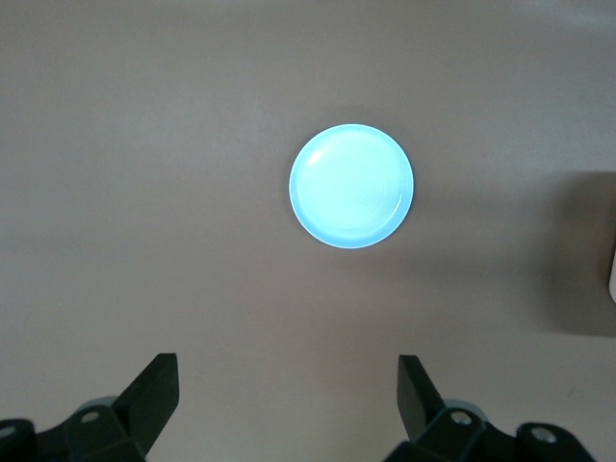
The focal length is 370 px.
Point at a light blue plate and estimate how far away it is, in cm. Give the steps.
Position in the image: (351, 183)
Edges: (290, 186), (413, 186)
Apparent span = 413 − 290 = 123 px
Physical span ≈ 18.6 cm
Depth = focal length × physical span / apparent span = 370 × 18.6 / 123 = 56.0 cm
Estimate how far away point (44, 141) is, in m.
0.601
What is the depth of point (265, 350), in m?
0.639
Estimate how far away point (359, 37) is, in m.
0.542
